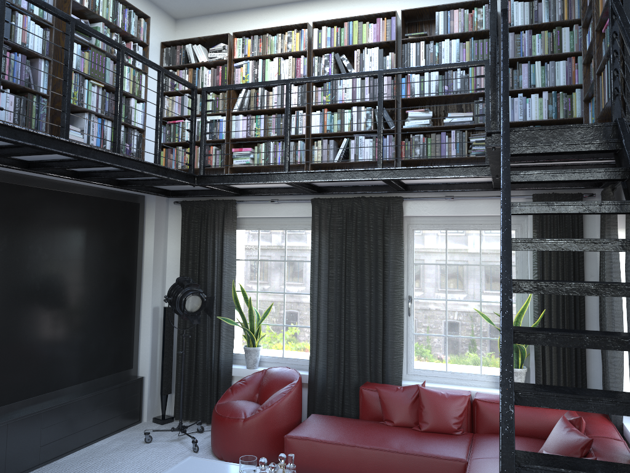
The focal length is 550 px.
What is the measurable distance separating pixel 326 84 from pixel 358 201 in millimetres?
1205

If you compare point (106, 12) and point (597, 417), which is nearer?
point (597, 417)

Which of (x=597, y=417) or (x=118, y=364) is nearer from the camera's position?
(x=597, y=417)

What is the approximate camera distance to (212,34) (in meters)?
6.22

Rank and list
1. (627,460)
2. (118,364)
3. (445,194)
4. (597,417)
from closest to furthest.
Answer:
(627,460) < (597,417) < (445,194) < (118,364)

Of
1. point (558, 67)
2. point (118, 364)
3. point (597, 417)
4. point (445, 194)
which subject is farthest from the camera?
point (118, 364)

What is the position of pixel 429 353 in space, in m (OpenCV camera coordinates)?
(1.11, 1.35, 5.28)

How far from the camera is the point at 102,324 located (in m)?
5.36

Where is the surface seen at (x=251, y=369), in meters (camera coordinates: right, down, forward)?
(-0.66, 1.61, 5.69)

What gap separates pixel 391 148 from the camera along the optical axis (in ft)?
16.9

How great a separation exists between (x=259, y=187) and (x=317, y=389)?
6.98ft

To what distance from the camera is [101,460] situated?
15.4 feet

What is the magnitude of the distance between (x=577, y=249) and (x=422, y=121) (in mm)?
2952

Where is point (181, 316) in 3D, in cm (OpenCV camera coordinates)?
(-127, 96, 517)

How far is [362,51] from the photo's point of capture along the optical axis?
5.48 metres

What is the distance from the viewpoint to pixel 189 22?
20.8 ft

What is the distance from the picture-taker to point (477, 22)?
16.3 ft

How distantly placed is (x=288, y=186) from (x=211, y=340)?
1830 mm

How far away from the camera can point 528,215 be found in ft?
16.2

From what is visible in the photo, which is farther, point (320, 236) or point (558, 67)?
point (320, 236)

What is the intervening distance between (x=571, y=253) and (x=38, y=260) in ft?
15.0

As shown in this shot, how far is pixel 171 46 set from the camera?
608 cm

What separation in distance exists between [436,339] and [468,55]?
2687mm
